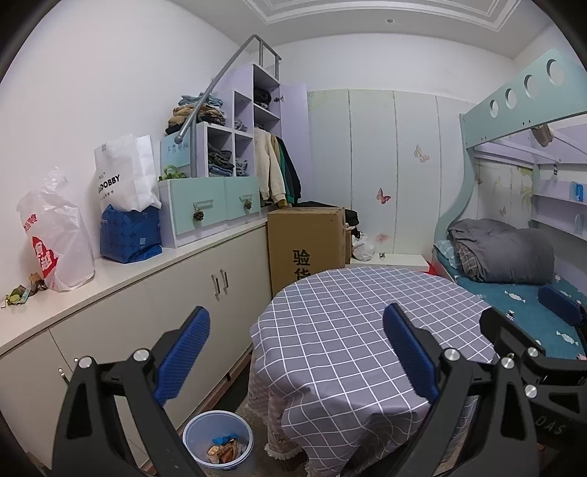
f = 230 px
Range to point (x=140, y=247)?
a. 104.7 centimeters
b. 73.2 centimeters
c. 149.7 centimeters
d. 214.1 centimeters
b
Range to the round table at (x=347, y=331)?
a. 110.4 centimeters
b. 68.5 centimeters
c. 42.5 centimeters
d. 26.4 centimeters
c
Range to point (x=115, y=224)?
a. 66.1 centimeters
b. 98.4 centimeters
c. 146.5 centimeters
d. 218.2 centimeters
a
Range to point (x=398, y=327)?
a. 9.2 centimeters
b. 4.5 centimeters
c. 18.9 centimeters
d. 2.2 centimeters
a
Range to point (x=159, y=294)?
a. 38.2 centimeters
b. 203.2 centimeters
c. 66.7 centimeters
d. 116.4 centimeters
c
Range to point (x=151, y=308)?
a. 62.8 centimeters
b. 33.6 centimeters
a
